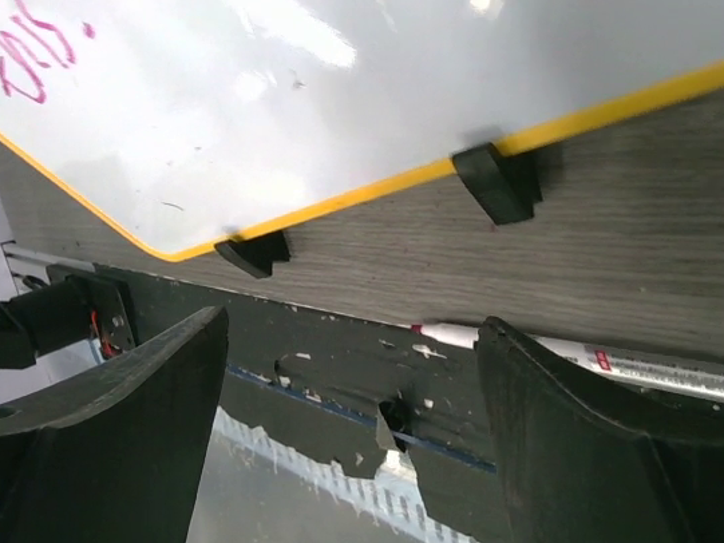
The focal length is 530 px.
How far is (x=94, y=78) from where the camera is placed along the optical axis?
0.20m

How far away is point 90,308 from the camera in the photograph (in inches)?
19.67

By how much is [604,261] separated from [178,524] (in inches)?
5.73

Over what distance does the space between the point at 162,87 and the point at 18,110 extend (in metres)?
0.11

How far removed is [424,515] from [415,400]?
71mm

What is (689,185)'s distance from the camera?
14.8cm

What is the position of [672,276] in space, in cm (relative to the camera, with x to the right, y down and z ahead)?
(9.5, 0.1, 16.0)

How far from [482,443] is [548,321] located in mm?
71

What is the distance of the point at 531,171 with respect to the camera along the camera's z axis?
0.536 ft

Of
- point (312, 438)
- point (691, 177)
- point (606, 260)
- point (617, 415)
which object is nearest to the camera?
point (617, 415)

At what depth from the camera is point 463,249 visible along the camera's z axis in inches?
8.17

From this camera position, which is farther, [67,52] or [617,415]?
[67,52]

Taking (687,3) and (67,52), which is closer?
(687,3)

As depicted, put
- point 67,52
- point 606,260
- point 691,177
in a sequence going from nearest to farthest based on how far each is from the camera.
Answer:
point 691,177
point 606,260
point 67,52

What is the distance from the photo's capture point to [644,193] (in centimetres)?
15.7

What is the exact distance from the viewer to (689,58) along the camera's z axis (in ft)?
0.36

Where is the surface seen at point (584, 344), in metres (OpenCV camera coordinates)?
(0.079, 0.026, 0.186)

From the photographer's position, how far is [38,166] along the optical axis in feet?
0.97

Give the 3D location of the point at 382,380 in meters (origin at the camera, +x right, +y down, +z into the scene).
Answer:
(0.010, 0.055, 0.265)

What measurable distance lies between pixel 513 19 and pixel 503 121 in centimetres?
2.9

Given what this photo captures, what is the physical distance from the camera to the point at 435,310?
228 millimetres
